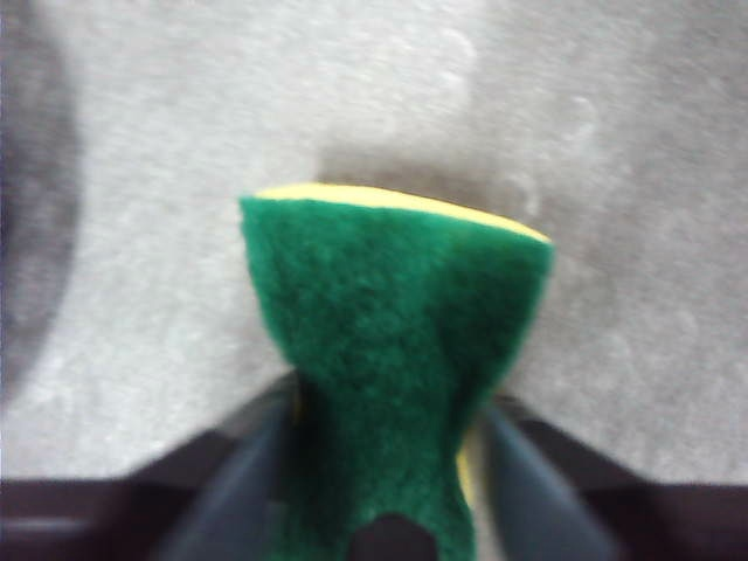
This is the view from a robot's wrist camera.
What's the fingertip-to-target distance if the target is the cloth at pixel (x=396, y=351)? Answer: 2.9 cm.
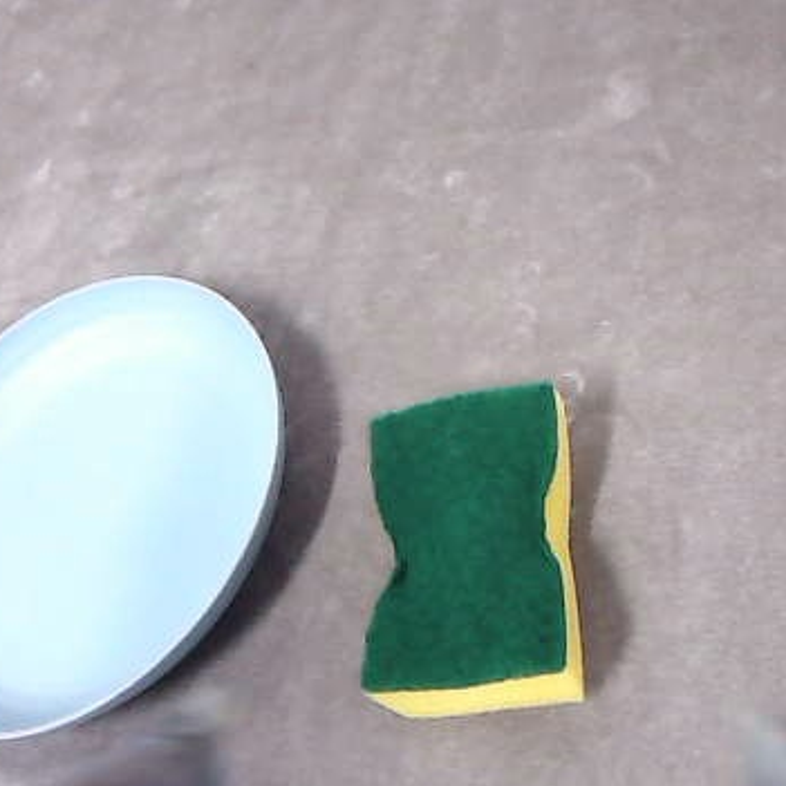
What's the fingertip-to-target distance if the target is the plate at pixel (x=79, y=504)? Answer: 33.5 cm.
